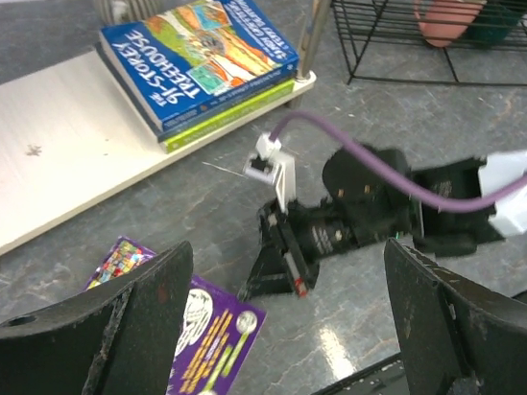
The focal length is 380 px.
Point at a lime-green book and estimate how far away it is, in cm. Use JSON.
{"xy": [283, 89], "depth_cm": 51.3}
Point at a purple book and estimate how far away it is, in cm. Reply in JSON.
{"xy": [222, 327], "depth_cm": 42.8}
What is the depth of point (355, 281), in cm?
50.2
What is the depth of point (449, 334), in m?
0.087
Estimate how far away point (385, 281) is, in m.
0.509
